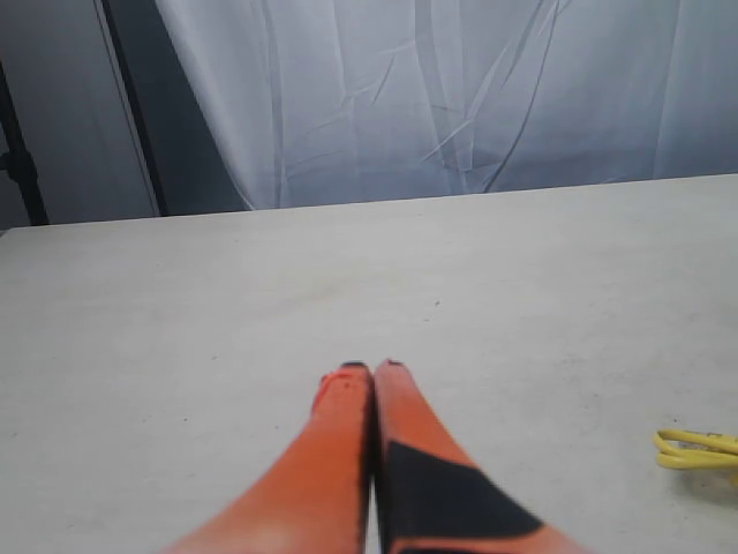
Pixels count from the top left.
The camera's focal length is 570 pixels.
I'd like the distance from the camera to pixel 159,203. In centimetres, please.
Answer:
106.3 cm
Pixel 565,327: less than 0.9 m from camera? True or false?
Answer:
true
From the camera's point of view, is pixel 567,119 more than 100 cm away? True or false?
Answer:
false
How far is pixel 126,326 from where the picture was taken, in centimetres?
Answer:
50.3 cm
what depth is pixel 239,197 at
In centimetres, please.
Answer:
81.8 cm
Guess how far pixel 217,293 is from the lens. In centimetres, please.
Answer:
53.9 cm
